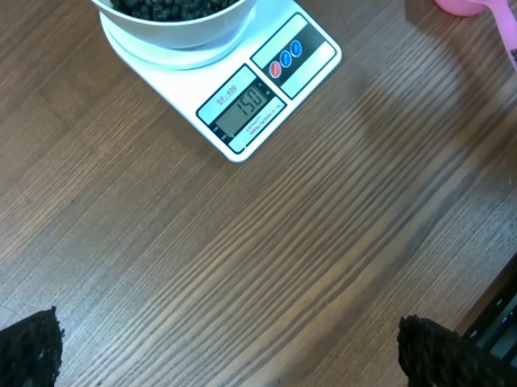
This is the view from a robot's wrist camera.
Question: Looking through the wrist camera, do I go up or down to face the scale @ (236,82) head-on?
Answer: up

Question: By how much should the gripper move forward to bring its tips level with the scale in meters? Just the number.
Answer: 0.276

Question: What's the lateral misalignment of the scale relative to the jaws in meters? Just the number. Use signs: + is right.
Answer: -0.003

